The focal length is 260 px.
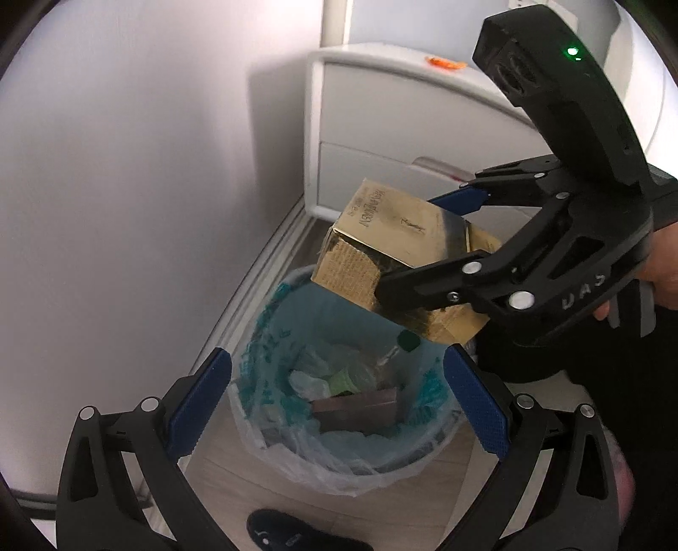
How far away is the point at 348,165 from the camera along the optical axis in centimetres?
32.5

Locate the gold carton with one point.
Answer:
(394,250)

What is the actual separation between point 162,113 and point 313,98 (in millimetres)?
169

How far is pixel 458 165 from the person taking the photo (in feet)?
0.907

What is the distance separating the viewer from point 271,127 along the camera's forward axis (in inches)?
14.90

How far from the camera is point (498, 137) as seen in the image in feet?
0.733

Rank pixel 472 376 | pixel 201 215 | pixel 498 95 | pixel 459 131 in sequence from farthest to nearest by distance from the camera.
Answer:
pixel 201 215 → pixel 459 131 → pixel 498 95 → pixel 472 376

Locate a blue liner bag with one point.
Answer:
[271,322]

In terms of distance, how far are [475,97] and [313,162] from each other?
0.223 meters

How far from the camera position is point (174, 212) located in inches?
10.10

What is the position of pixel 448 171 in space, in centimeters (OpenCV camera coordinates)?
(14.2, -13.1, 28.8)

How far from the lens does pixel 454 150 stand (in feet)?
0.857

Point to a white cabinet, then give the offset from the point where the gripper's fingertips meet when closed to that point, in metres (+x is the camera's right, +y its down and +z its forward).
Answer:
(403, 127), offset (0.079, -0.206, 0.131)

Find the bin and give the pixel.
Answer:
(339, 407)

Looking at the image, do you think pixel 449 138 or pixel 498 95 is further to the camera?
pixel 449 138

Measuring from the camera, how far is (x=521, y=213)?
28.2 centimetres

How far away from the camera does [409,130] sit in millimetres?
262

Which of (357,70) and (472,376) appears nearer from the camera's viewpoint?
(472,376)

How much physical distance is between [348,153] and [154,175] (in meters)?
0.234

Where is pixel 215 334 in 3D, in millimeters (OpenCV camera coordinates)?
(-210, 104, 414)

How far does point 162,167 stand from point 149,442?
0.262 m
